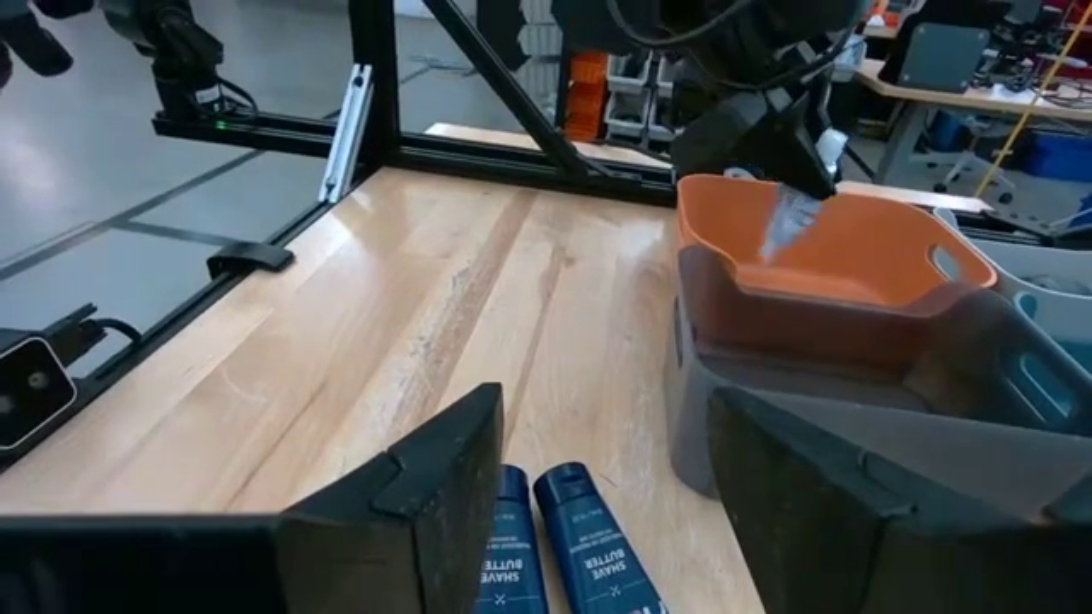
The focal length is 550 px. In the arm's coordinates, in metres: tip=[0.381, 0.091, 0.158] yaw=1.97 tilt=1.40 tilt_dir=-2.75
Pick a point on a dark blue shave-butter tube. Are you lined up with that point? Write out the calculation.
Dark blue shave-butter tube: pixel (608, 585)
Where the gripper would land if lowered vertically: below the image
Gap right in the image ≈ 0.022 m
Gap up in the image ≈ 0.053 m
Image right, in the arm's axes = (cos(yaw), sin(yaw)) = (cos(1.97), sin(1.97)) = (-0.389, 0.921)
Image up, in the arm's axes = (-sin(yaw), cos(yaw)) = (-0.921, -0.389)
Move = gap right × image right + gap up × image up = 0.022 × (-0.389, 0.921) + 0.053 × (-0.921, -0.389) = (-0.057, 0.000) m
Goal = tip + move = (0.381, 0.091) + (-0.057, 0.000) = (0.324, 0.091) m
Distance to move = √((-0.057)² + 0.000²) = 0.057 m
Lined up (within 0.02 m)? 0.057 ≥ 0.02, so no
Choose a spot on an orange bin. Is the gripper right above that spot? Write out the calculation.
Orange bin: pixel (871, 256)
Where the gripper would land if lowered vertically: below the image
Gap right in the image ≈ 0.269 m
Gap up in the image ≈ 0.339 m
Image right, in the arm's axes = (cos(yaw), sin(yaw)) = (cos(1.97), sin(1.97)) = (-0.389, 0.921)
Image up, in the arm's axes = (-sin(yaw), cos(yaw)) = (-0.921, -0.389)
Move = gap right × image right + gap up × image up = 0.269 × (-0.389, 0.921) + 0.339 × (-0.921, -0.389) = (-0.417, 0.116) m
Goal = tip + move = (0.381, 0.091) + (-0.417, 0.116) = (-0.036, 0.207) m
Distance to move = √((-0.417)² + 0.116²) = 0.433 m
Lined up (within 0.02 m)? 0.433 ≥ 0.02, so no
